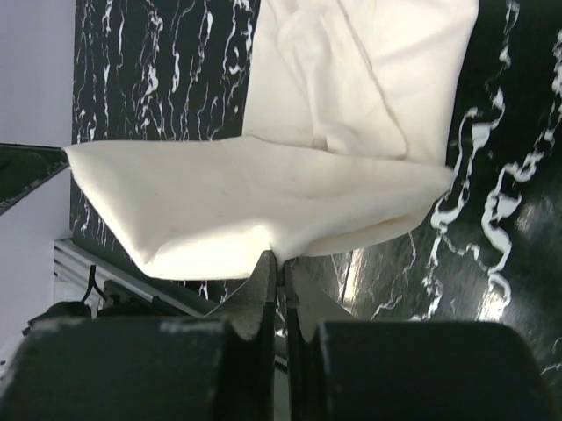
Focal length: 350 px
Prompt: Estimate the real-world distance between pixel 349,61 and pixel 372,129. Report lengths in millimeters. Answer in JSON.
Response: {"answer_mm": 67}

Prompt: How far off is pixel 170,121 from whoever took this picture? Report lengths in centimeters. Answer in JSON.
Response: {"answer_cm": 49.0}

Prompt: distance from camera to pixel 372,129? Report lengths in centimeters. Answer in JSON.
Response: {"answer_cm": 30.6}

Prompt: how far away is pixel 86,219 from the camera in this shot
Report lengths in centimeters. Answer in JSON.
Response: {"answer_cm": 64.5}

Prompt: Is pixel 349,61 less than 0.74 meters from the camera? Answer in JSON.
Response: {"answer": true}

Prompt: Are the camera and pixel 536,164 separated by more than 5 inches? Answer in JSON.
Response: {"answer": true}

